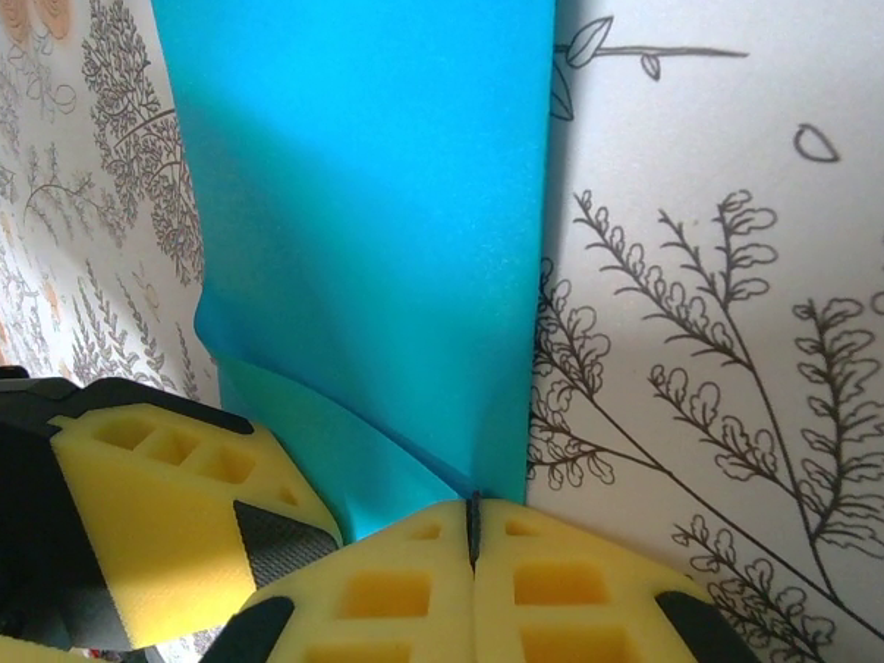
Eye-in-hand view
Please state the horizontal and vertical adjustment that aligns the gripper's axis with the teal sheet seen at column 362, row 101. Reply in plain English.

Approximately 0.6 inches to the left and 2.5 inches up.

What is the projected distance from the fingertips to the teal sheet seen at column 362, row 101 along the approach direction? Reply in plain English.

I'd say 0.8 inches.

